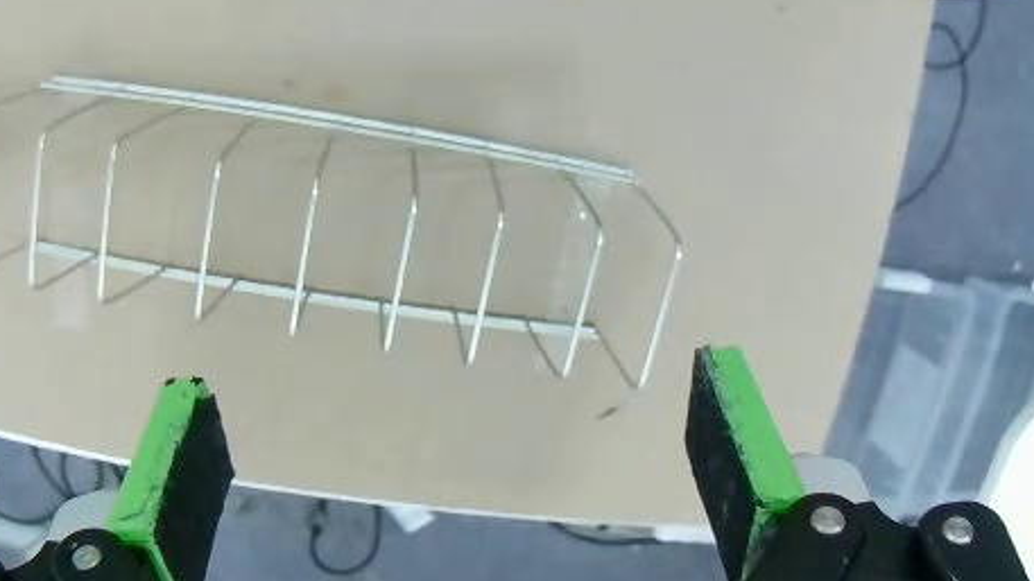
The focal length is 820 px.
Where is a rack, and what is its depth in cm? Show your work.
Pixel: (557, 335)
Endpoints: (298, 333), (332, 114)
Span in pixels = √((332 - 298)² + (333 - 114)²) = 222 px
Real span ≈ 11.4 cm
Distance = focal length × real span / span in pixels = 820 × 11.4 / 222 = 42.1 cm
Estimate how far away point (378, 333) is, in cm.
41.8
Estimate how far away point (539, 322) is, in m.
0.42
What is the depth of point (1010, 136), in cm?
137.1
